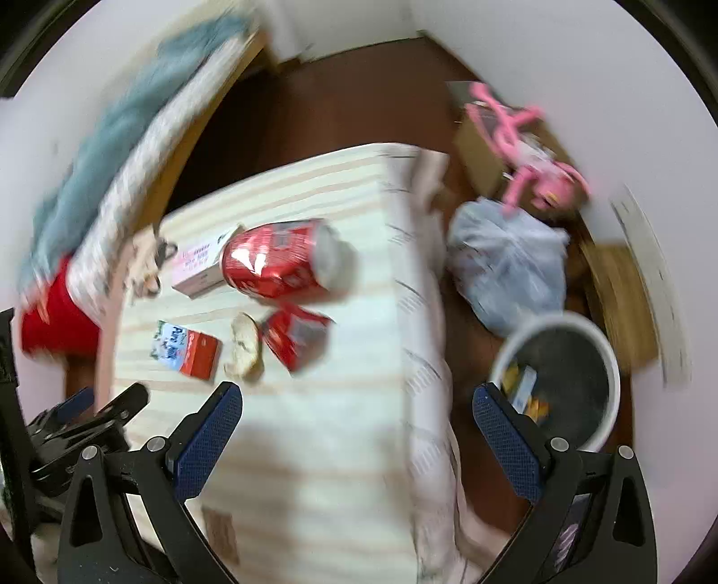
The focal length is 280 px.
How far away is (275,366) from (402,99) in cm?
131.7

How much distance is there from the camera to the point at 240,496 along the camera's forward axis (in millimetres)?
219

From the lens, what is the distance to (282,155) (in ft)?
3.419

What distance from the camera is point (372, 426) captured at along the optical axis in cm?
21.6

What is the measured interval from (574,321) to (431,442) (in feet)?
1.068

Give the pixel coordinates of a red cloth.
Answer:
(50, 315)

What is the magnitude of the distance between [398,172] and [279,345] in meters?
0.263

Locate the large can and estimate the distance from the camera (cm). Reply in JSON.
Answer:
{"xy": [278, 261], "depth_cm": 22.8}

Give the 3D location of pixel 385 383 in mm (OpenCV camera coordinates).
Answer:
(24, 65, 226)

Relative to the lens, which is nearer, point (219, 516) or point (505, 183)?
point (219, 516)

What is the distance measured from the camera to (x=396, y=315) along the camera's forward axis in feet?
0.796

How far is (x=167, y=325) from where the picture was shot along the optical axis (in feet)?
0.881

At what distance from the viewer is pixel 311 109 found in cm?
114.9

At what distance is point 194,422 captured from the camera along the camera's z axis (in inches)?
2.83

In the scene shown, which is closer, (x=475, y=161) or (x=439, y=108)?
(x=475, y=161)

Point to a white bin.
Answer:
(601,360)

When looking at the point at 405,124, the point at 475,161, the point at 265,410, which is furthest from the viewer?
the point at 405,124

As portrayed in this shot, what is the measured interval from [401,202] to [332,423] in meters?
0.241

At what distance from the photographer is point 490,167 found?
595mm

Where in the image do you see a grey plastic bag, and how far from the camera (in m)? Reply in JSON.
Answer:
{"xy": [507, 270], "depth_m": 0.567}

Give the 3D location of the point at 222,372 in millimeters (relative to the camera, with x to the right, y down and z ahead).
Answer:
(-146, 72, 269)
